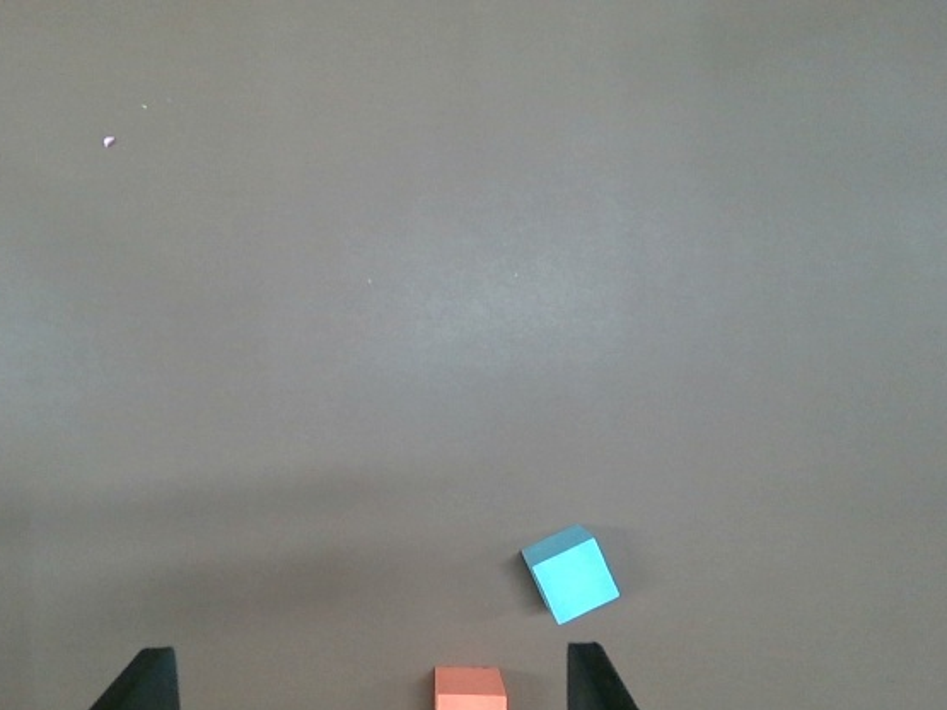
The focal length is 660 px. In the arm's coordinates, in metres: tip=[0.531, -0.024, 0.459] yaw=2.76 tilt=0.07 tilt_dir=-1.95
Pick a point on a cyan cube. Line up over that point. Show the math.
Cyan cube: pixel (569, 564)
Spot straight below the gripper: (403, 451)
Offset right in the image ≈ 0.146 m
Offset up in the image ≈ -0.097 m
Image right, in the arm's axes = (cos(yaw), sin(yaw)) = (cos(2.76), sin(2.76)) = (-0.928, 0.372)
Image up, in the arm's axes = (-sin(yaw), cos(yaw)) = (-0.372, -0.928)
Move = offset right × image right + offset up × image up = 0.146 × (-0.928, 0.372) + (-0.097) × (-0.372, -0.928) = (-0.099, 0.144) m
Goal = tip + move = (0.531, -0.024) + (-0.099, 0.144) = (0.432, 0.120) m
Distance to move = √((-0.099)² + 0.144²) = 0.175 m
Lined up to begin with (within 0.02 m)? 0.175 ≥ 0.02, so no
